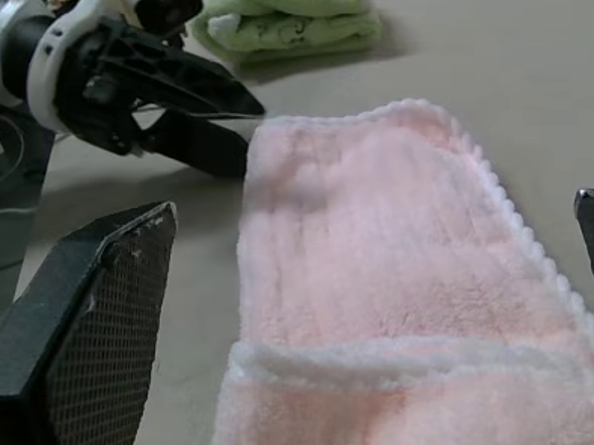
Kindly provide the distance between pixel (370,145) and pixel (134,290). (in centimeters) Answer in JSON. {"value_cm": 25.6}
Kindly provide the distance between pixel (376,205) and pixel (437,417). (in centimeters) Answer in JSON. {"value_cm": 12.4}
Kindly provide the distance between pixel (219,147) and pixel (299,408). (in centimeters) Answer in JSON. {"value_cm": 19.3}
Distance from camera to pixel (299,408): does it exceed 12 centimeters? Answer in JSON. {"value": true}
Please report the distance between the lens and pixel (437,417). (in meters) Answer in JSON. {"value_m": 0.183}
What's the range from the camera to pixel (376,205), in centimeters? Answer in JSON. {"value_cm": 28.7}
